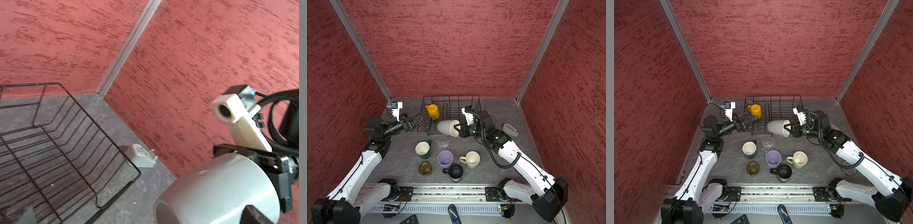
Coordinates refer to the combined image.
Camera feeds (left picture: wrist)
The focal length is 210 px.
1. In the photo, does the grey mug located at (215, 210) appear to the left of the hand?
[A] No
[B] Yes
A
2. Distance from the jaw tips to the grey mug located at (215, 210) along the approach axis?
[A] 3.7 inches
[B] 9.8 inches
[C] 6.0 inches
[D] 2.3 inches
D
